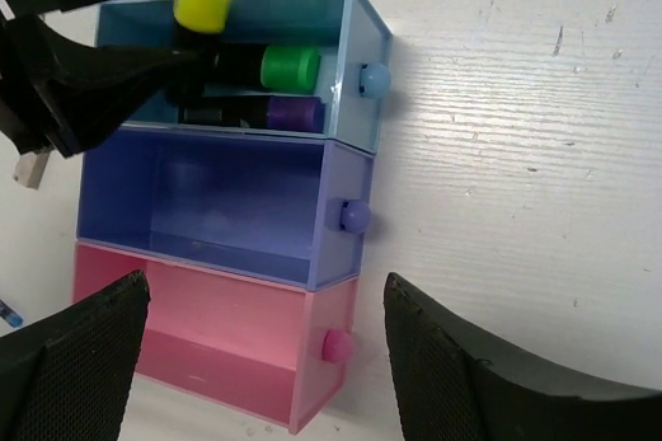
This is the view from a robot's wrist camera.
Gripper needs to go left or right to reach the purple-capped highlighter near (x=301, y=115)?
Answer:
right
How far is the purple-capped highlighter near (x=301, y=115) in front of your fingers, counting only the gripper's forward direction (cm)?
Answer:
16.2 cm
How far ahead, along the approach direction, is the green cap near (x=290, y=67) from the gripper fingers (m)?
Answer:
0.186 m
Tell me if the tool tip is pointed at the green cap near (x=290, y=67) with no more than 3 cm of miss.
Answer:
nope
